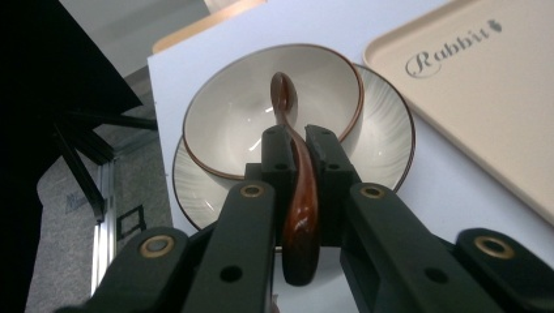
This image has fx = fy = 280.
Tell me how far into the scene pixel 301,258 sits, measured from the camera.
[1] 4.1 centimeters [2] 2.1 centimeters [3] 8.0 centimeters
3

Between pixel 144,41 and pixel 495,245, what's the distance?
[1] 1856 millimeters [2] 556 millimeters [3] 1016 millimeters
1

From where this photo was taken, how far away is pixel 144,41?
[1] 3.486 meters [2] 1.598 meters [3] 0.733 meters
2

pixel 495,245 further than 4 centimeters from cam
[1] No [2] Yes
2

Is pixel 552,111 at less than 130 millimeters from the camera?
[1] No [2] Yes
1

